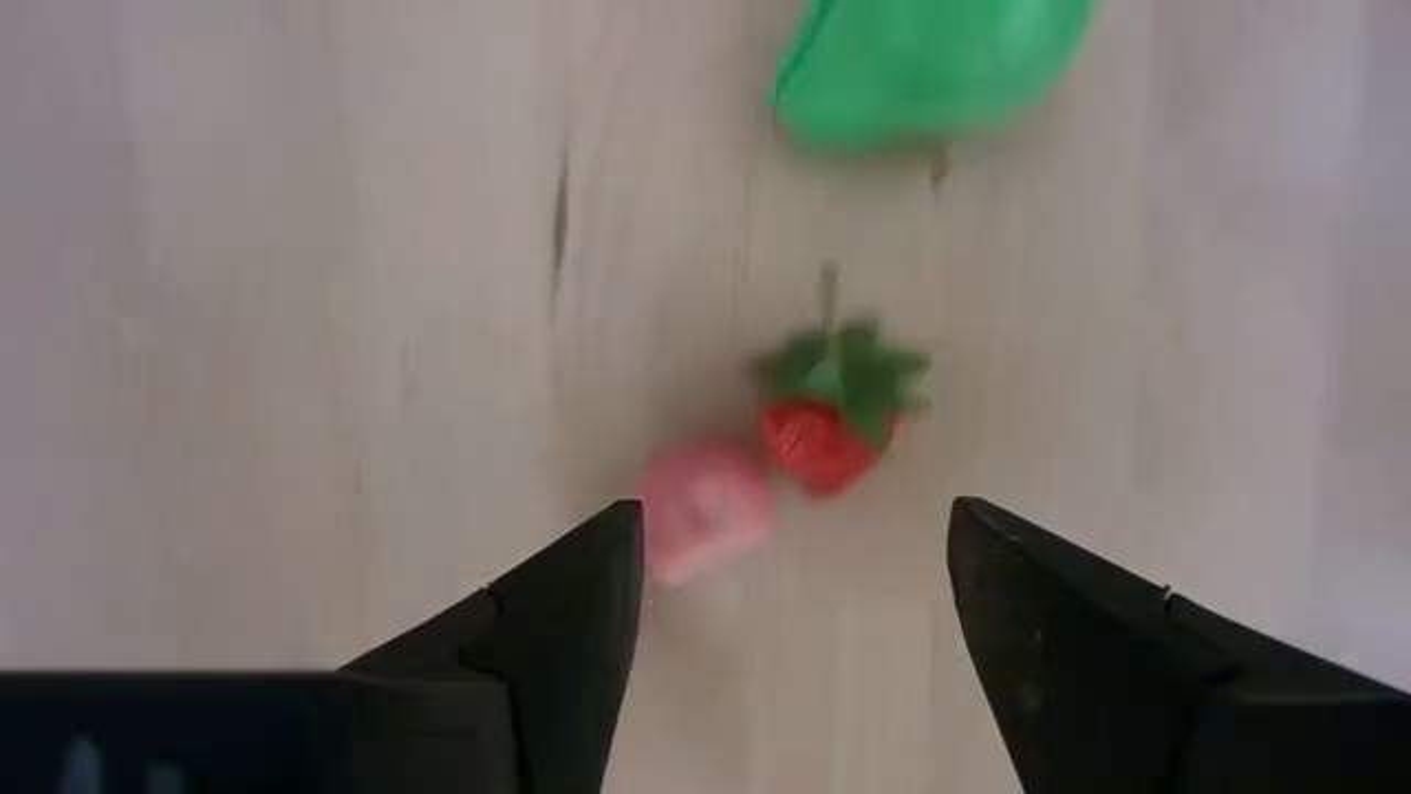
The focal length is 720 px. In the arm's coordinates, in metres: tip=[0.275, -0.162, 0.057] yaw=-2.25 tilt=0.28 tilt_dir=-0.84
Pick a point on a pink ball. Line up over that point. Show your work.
Pink ball: at (708, 497)
Spot straight below the gripper: (751, 478)
Gap right in the image ≈ -0.010 m
Gap up in the image ≈ -0.004 m
Image right, in the arm's axes = (cos(yaw), sin(yaw)) = (cos(-2.25), sin(-2.25)) = (-0.628, -0.778)
Image up, in the arm's axes = (-sin(yaw), cos(yaw)) = (0.778, -0.628)
Move = gap right × image right + gap up × image up = -0.010 × (-0.628, -0.778) + (-0.004) × (0.778, -0.628) = (0.003, 0.010) m
Goal = tip + move = (0.275, -0.162) + (0.003, 0.010) = (0.278, -0.152) m
Length of the move = √(0.003² + 0.010²) = 0.010 m
Lined up already (within 0.02 m)? 0.010 < 0.02, so yes
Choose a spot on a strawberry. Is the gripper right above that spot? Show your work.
Strawberry: at (841, 378)
Spot straight below the gripper: (751, 478)
Gap right in the image ≈ 0.019 m
Gap up in the image ≈ 0.021 m
Image right, in the arm's axes = (cos(yaw), sin(yaw)) = (cos(-2.25), sin(-2.25)) = (-0.628, -0.778)
Image up, in the arm's axes = (-sin(yaw), cos(yaw)) = (0.778, -0.628)
Move = gap right × image right + gap up × image up = 0.019 × (-0.628, -0.778) + 0.021 × (0.778, -0.628) = (0.004, -0.028) m
Goal = tip + move = (0.275, -0.162) + (0.004, -0.028) = (0.279, -0.190) m
Length of the move = √(0.004² + (-0.028)²) = 0.028 m
Lined up (within 0.02 m)? 0.028 ≥ 0.02, so no
